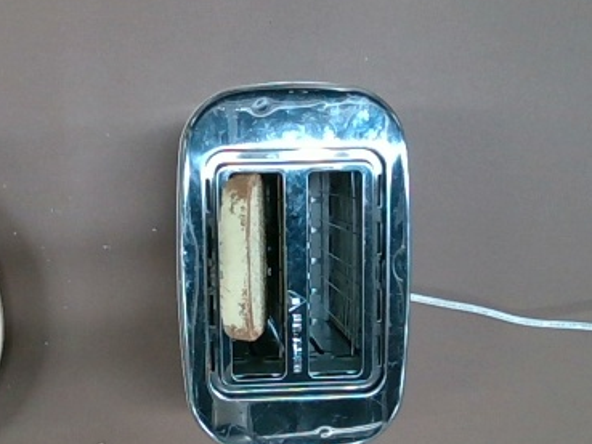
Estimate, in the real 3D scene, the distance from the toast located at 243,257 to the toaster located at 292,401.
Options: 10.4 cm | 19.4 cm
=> 10.4 cm
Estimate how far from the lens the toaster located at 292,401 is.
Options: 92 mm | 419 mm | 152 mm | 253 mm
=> 419 mm
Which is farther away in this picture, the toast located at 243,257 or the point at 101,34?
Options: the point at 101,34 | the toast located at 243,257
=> the point at 101,34
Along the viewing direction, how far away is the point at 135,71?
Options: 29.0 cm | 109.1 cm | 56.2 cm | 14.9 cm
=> 56.2 cm
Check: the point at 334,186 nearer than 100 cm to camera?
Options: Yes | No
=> Yes
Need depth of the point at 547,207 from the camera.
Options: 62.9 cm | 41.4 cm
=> 62.9 cm
